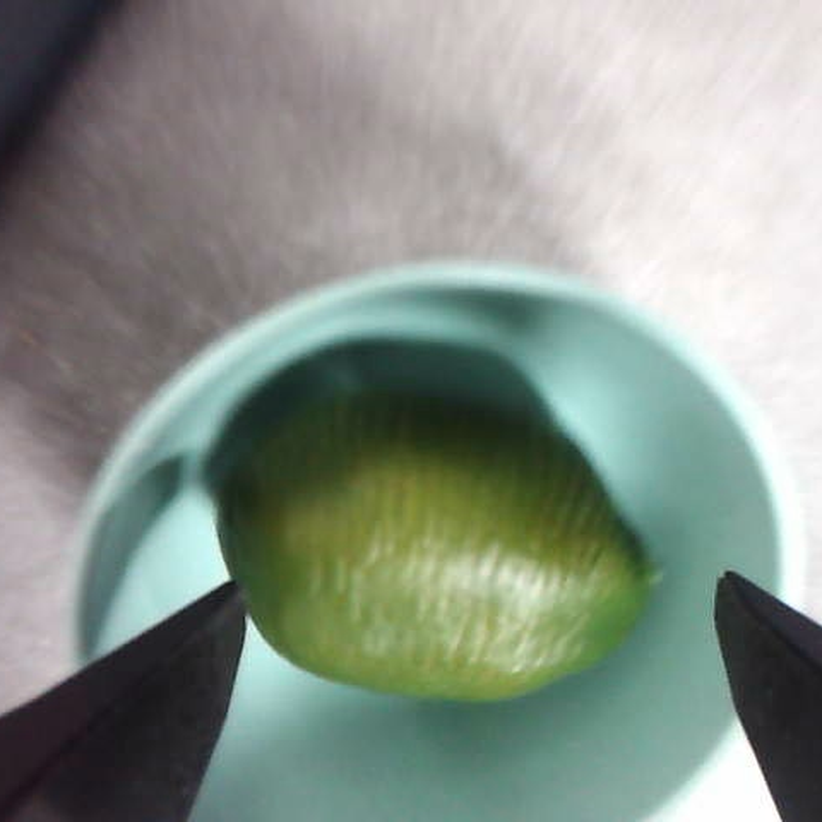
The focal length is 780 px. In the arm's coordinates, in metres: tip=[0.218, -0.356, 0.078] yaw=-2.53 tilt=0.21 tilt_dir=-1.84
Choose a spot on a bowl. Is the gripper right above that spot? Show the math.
Bowl: pixel (617, 740)
Spot straight below the gripper: (476, 561)
Gap right in the picture ≈ 0.030 m
Gap up in the picture ≈ -0.046 m
Picture right, in the arm's axes = (cos(yaw), sin(yaw)) = (cos(-2.53), sin(-2.53)) = (-0.819, -0.574)
Picture up, in the arm's axes = (-sin(yaw), cos(yaw)) = (0.574, -0.819)
Move = gap right × picture right + gap up × picture up = 0.030 × (-0.819, -0.574) + (-0.046) × (0.574, -0.819) = (-0.051, 0.020) m
Goal = tip + move = (0.218, -0.356) + (-0.051, 0.020) = (0.167, -0.336) m
Distance to move = √((-0.051)² + 0.020²) = 0.055 m
Lined up (within 0.02 m)? 0.055 ≥ 0.02, so no
